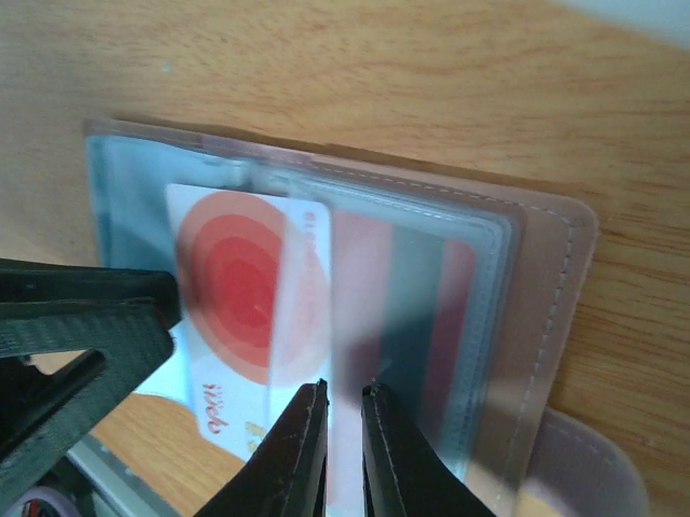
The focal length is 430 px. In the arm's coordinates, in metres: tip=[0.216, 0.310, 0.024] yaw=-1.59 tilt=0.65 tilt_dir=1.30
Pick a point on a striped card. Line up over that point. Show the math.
Striped card: pixel (415, 303)
Spot straight below the gripper: (363, 390)
Error right in the picture ≈ 0.012 m
Error up in the picture ≈ 0.024 m
Picture right, in the arm's axes = (cos(yaw), sin(yaw)) = (cos(-1.59), sin(-1.59)) = (-0.019, -1.000)
Picture up, in the arm's axes = (-sin(yaw), cos(yaw)) = (1.000, -0.019)
Move = error right * picture right + error up * picture up = 0.012 * (-0.019, -1.000) + 0.024 * (1.000, -0.019) = (0.024, -0.012) m
New position = tip + move = (0.216, 0.310) + (0.024, -0.012) = (0.240, 0.298) m
Length of the move = sqrt(0.024^2 + (-0.012)^2) = 0.027 m
Lined up already (within 0.02 m)? 0.027 >= 0.02, so no
